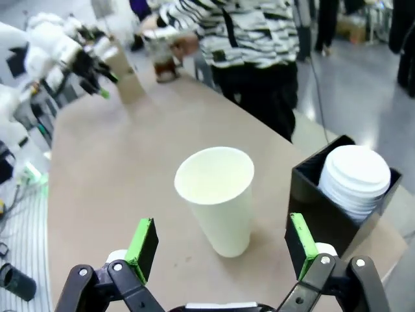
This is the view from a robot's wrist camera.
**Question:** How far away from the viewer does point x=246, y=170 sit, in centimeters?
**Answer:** roughly 27.1 cm

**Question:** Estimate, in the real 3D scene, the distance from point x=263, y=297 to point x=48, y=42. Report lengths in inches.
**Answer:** roughly 32.1 in

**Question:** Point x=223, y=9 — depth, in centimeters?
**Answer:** roughly 56.8 cm

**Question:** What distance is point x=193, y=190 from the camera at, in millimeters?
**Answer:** roughly 291 mm

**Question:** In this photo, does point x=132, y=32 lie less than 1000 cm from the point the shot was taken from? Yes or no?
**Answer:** yes

